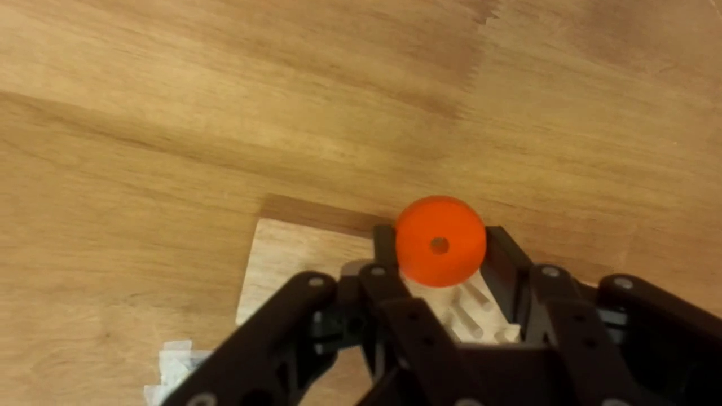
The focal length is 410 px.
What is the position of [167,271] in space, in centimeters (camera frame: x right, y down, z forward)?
(-8.8, 3.0, 18.7)

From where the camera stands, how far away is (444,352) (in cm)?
8.5

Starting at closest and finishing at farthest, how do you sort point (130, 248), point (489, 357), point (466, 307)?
point (489, 357) → point (130, 248) → point (466, 307)

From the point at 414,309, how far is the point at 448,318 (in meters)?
0.125

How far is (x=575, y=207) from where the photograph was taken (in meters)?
0.228

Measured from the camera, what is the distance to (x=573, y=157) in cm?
22.0

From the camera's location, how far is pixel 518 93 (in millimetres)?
203

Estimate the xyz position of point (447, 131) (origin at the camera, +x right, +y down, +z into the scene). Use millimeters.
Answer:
(41, -36, 200)

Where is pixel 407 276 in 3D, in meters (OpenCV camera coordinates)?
(0.018, 0.028, 0.162)

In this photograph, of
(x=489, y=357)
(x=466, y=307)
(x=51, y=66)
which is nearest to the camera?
(x=489, y=357)

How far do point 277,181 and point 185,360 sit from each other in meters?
0.099

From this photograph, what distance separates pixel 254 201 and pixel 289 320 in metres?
0.096

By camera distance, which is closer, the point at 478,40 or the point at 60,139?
the point at 60,139

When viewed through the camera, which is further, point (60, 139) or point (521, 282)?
point (60, 139)

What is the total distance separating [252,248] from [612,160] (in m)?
0.194

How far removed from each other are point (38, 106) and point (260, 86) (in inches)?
3.30

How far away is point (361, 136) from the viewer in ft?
0.625

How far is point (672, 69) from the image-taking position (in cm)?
21.9

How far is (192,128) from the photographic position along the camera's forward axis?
0.174m

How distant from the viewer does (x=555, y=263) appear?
0.771ft

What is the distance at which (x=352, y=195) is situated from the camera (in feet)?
0.647

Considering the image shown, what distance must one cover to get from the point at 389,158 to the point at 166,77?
0.101 metres

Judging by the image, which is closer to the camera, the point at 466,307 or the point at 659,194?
the point at 466,307
